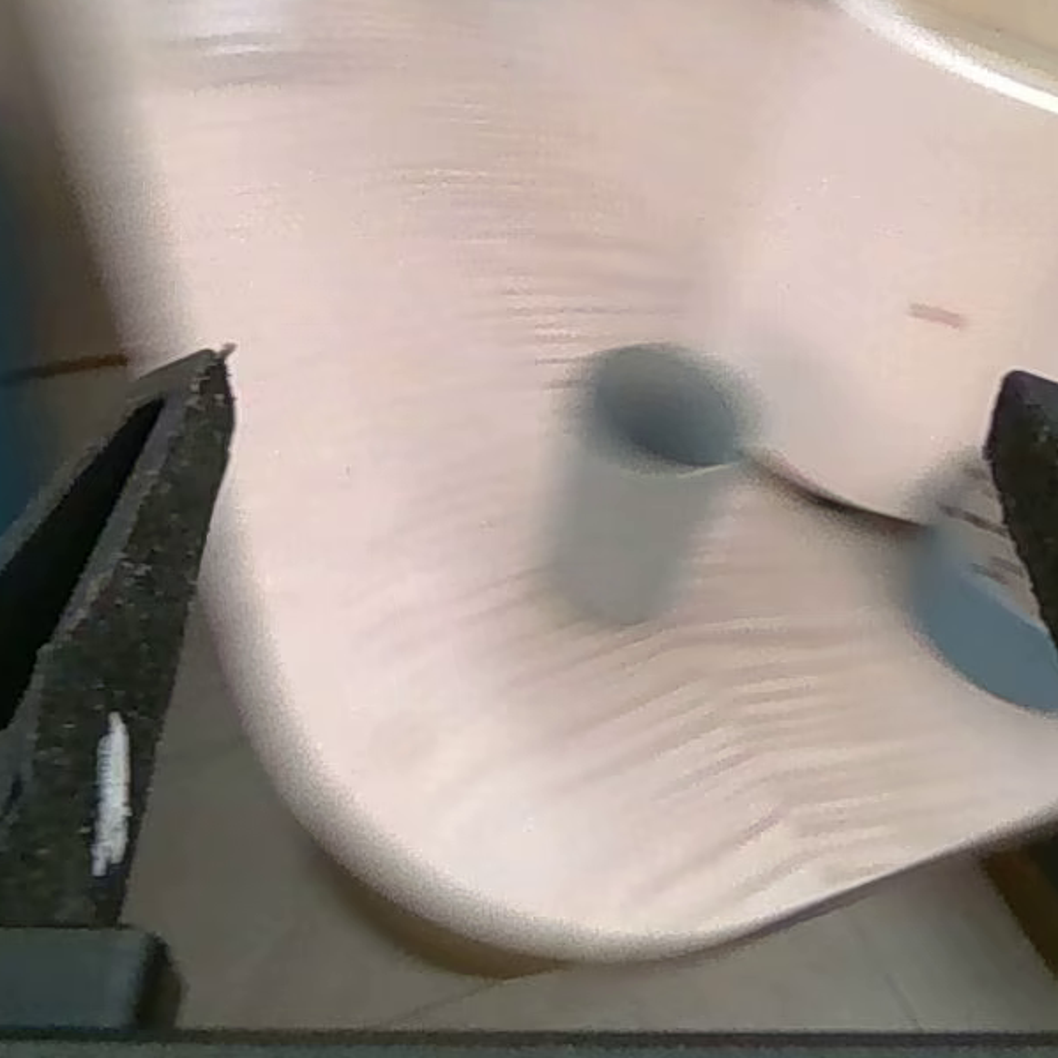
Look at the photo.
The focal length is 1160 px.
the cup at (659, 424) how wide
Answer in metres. 0.063 metres
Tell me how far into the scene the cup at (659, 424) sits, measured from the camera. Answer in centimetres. 49.1 centimetres
